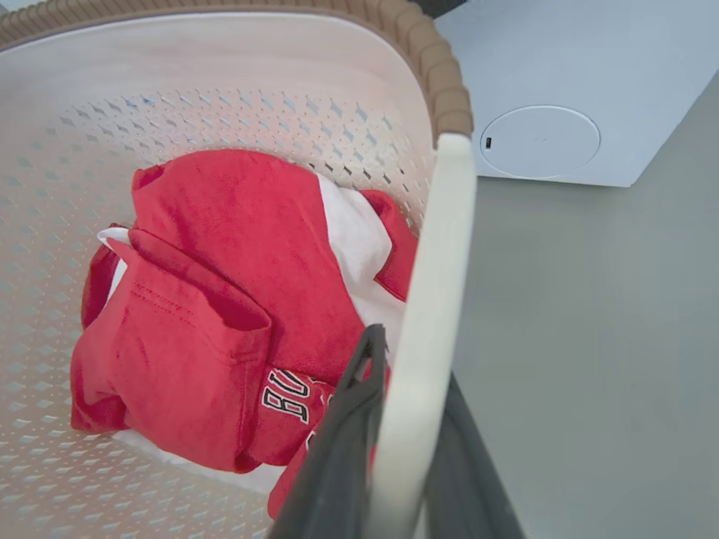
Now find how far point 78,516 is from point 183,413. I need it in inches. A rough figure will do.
4 inches
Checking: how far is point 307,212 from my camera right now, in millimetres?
191 millimetres
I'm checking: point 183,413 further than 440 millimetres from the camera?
no
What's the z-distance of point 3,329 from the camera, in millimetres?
238 millimetres
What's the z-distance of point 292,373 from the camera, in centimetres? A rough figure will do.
19 centimetres
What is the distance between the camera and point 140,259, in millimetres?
201 millimetres
